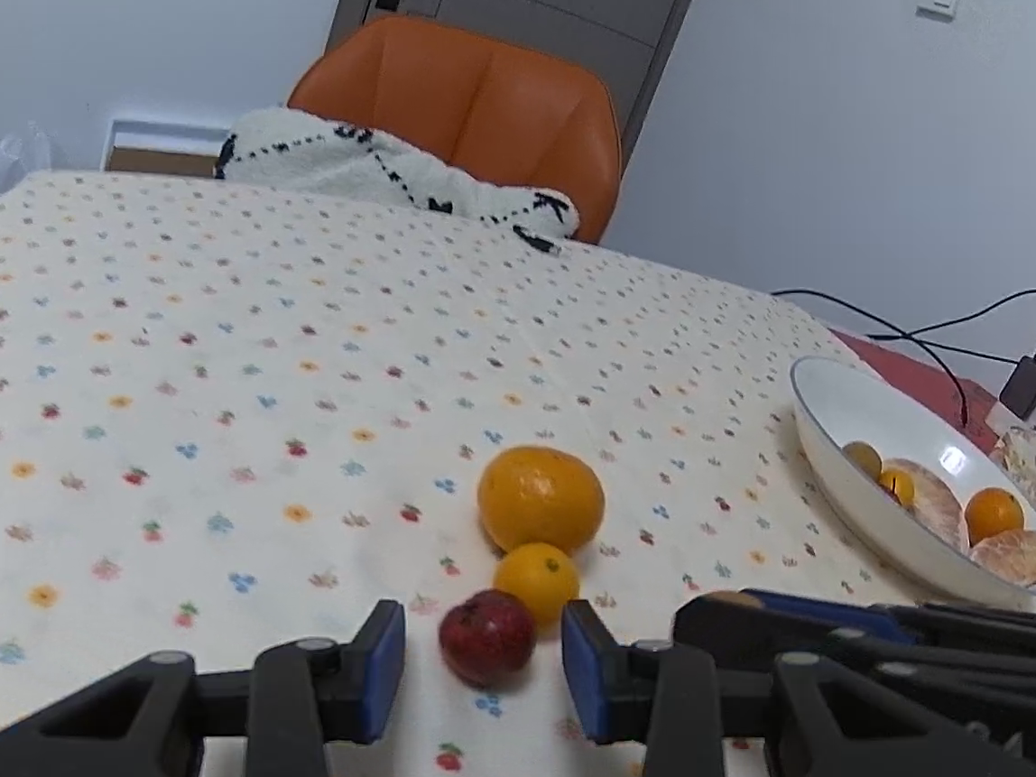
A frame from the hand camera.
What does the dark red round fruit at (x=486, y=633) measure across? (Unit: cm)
About 2.5 cm.
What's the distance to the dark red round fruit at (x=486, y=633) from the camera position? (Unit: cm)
About 15.8 cm.
